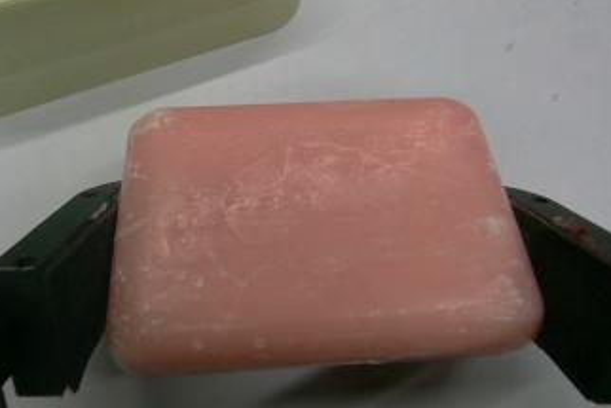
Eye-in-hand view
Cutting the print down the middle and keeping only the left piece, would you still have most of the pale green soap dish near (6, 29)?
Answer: yes
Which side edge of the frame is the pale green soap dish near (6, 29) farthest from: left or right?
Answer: right
